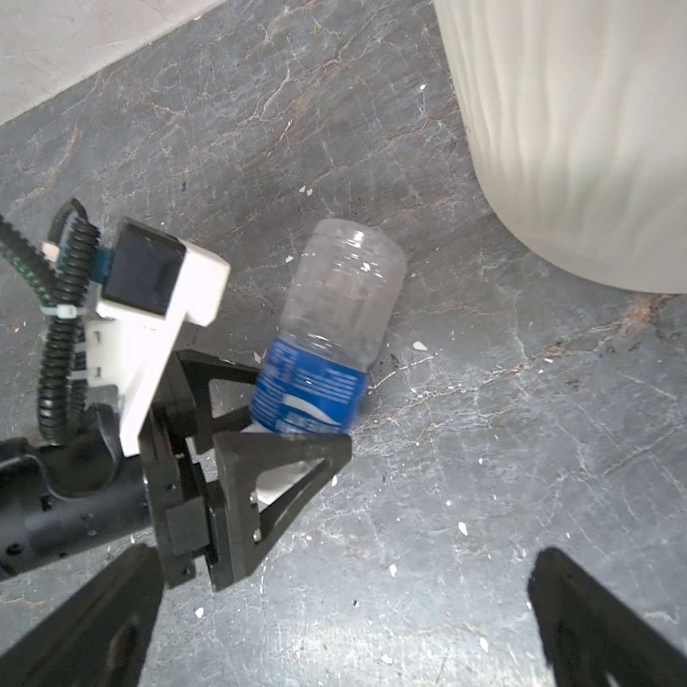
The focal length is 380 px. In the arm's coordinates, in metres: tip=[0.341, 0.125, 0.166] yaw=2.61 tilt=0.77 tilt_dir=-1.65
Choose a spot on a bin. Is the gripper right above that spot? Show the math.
Bin: pixel (683, 150)
Going straight down, the gripper lands at: (440, 483)
Offset right in the picture ~ 0.086 m
Offset up in the picture ~ 0.096 m
Picture right, in the arm's axes = (cos(yaw), sin(yaw)) = (cos(2.61), sin(2.61)) = (-0.862, 0.507)
Picture up, in the arm's axes = (-sin(yaw), cos(yaw)) = (-0.507, -0.862)
Move = offset right * picture right + offset up * picture up = 0.086 * (-0.862, 0.507) + 0.096 * (-0.507, -0.862) = (-0.123, -0.039) m
Goal = tip + move = (0.341, 0.125) + (-0.123, -0.039) = (0.218, 0.086) m
Length of the move = sqrt((-0.123)**2 + (-0.039)**2) = 0.129 m
Lined up (within 0.02 m)? 0.129 >= 0.02, so no
